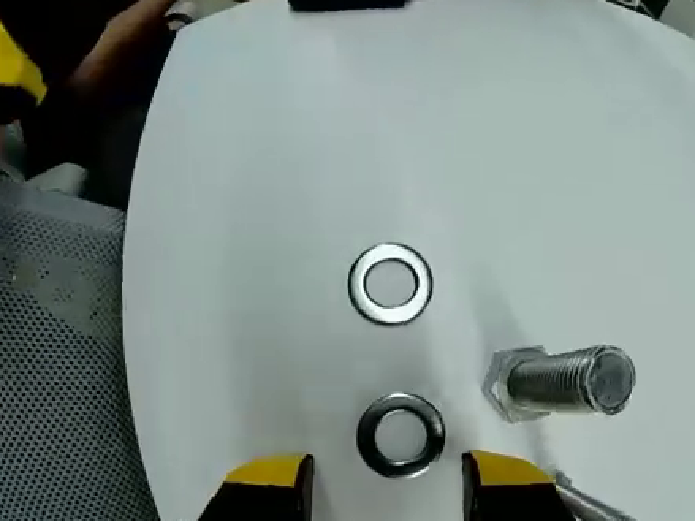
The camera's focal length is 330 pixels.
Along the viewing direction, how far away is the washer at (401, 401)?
The camera is separated from the washer at (401, 401) by 13.2 centimeters.
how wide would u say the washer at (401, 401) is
A gripper closing on the washer at (401, 401) needs an opening of about 3.6 centimeters.
